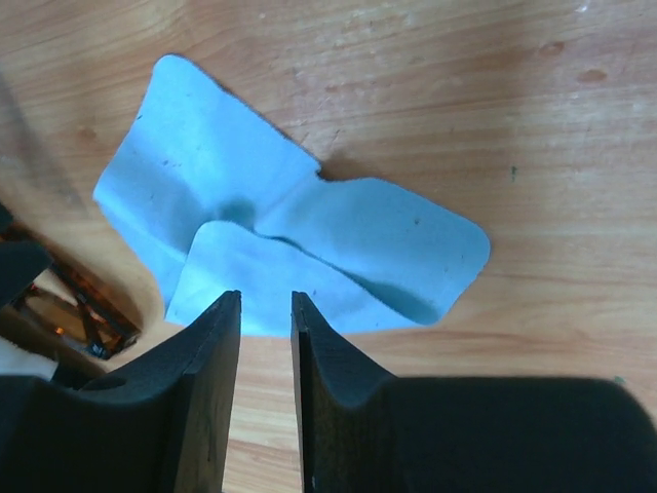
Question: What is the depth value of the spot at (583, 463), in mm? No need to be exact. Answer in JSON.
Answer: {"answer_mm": 31}

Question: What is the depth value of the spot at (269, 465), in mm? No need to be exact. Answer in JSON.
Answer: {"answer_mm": 265}

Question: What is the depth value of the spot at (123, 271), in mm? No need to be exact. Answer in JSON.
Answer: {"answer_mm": 213}

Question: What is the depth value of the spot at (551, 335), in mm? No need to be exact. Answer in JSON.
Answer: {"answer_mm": 154}

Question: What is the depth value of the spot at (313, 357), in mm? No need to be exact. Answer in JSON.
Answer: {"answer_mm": 89}

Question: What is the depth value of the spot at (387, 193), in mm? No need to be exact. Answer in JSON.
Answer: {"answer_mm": 144}

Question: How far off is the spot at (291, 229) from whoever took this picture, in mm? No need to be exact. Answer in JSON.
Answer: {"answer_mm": 160}

